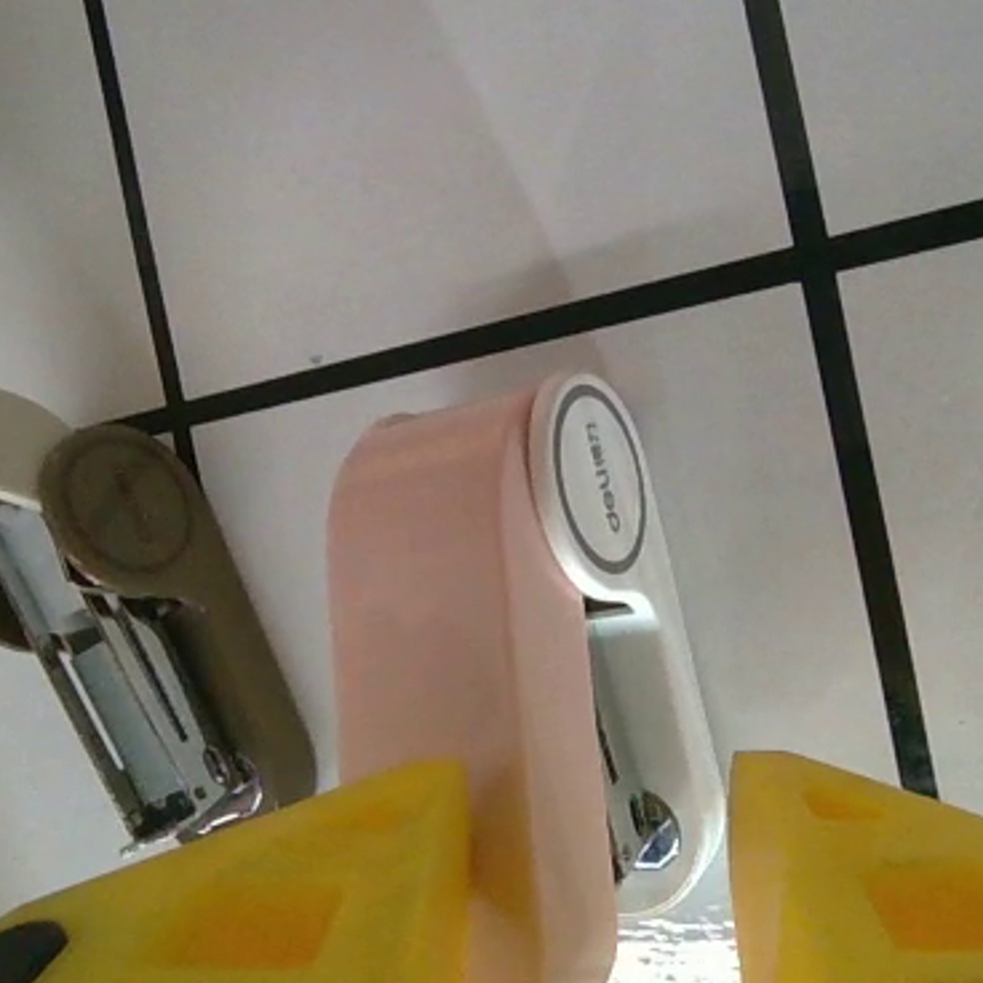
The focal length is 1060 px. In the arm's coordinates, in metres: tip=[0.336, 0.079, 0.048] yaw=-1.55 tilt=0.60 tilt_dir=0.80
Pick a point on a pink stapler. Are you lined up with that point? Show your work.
Pink stapler: at (506, 610)
Spot straight below the gripper: (630, 782)
Gap right in the image: about -0.011 m
Gap up in the image: about 0.016 m
Image right, in the arm's axes = (cos(yaw), sin(yaw)) = (cos(-1.55), sin(-1.55)) = (0.021, -1.000)
Image up, in the arm's axes = (-sin(yaw), cos(yaw)) = (1.000, 0.021)
Move = gap right * image right + gap up * image up = -0.011 * (0.021, -1.000) + 0.016 * (1.000, 0.021) = (0.016, 0.011) m
Target = tip + move = (0.336, 0.079) + (0.016, 0.011) = (0.352, 0.090) m
Distance to move = sqrt(0.016^2 + 0.011^2) = 0.019 m
Lined up (within 0.02 m)? 0.019 < 0.02, so yes
